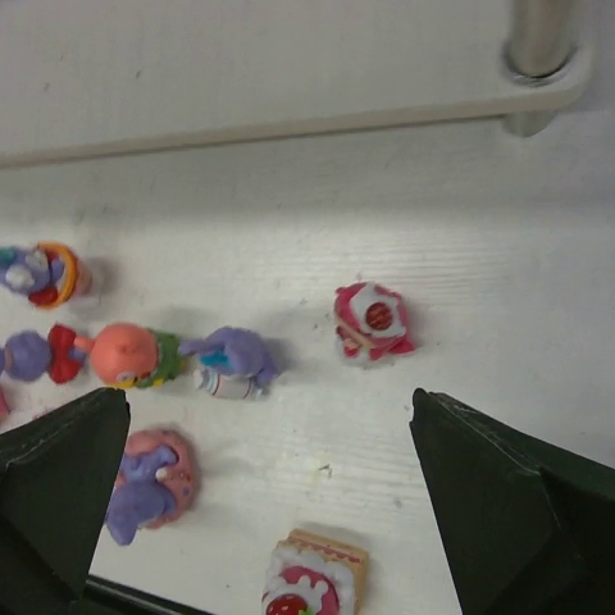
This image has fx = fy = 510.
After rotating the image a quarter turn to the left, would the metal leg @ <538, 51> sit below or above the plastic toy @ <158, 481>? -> Above
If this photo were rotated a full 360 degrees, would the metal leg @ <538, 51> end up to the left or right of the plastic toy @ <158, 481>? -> Right
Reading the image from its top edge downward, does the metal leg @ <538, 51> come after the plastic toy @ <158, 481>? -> No
